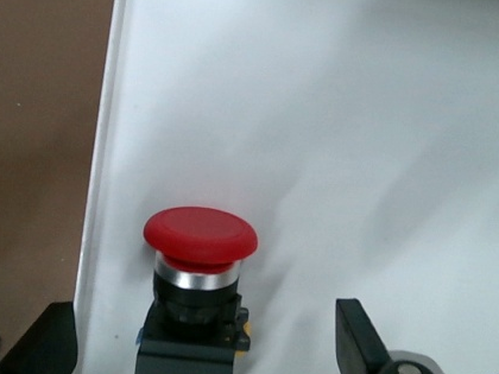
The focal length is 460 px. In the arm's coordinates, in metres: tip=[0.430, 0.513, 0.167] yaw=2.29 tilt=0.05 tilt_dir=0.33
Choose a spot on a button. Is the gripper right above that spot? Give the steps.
Button: pixel (197, 298)
Where the gripper would land: (210, 275)
Offset right in the picture ≈ -0.006 m
Offset up in the picture ≈ -0.010 m
Picture right, in the arm's axes = (cos(yaw), sin(yaw)) = (cos(2.29), sin(2.29)) = (-0.659, 0.752)
Picture up, in the arm's axes = (-sin(yaw), cos(yaw)) = (-0.752, -0.659)
Move = offset right × picture right + offset up × picture up = -0.006 × (-0.659, 0.752) + (-0.010) × (-0.752, -0.659) = (0.011, 0.002) m
Goal = tip + move = (0.430, 0.513) + (0.011, 0.002) = (0.441, 0.515) m
Distance to move = √(0.011² + 0.002²) = 0.011 m
Lined up (within 0.02 m)? 0.011 < 0.02, so yes
